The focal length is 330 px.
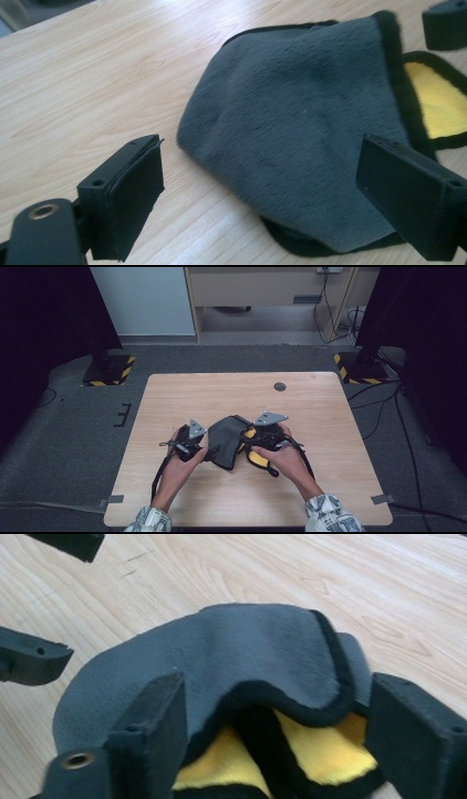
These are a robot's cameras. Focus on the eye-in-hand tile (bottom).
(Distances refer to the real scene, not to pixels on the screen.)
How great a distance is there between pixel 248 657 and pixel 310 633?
0.159ft

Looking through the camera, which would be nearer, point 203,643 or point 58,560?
point 203,643

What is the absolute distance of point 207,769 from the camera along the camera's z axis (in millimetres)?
133

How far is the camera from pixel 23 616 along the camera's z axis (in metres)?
0.29

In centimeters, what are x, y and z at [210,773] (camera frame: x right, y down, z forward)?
(-0.9, 4.3, 13.2)

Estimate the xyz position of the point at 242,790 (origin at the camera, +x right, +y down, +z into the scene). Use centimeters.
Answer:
(0.4, 4.9, 12.8)

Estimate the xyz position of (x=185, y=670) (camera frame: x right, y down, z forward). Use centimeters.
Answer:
(-2.3, 0.2, 16.1)

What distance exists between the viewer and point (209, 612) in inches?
7.08

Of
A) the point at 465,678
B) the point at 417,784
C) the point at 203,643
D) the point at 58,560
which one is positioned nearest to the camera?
the point at 417,784

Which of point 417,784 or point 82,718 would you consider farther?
point 82,718

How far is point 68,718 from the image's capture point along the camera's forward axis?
0.561 ft

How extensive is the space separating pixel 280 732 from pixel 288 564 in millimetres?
210

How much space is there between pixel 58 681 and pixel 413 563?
1.086 feet

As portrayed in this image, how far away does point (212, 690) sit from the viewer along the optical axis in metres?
0.14

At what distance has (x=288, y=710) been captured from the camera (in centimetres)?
13.9

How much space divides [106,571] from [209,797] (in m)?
0.27

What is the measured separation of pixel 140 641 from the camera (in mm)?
187

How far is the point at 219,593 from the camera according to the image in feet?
0.97

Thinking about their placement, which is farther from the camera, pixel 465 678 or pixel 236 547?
pixel 236 547

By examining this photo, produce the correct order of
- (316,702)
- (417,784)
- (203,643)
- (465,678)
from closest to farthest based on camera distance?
(417,784)
(316,702)
(203,643)
(465,678)

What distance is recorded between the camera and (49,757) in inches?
7.94

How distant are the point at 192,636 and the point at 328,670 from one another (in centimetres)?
7.1

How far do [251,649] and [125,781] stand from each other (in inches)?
3.64
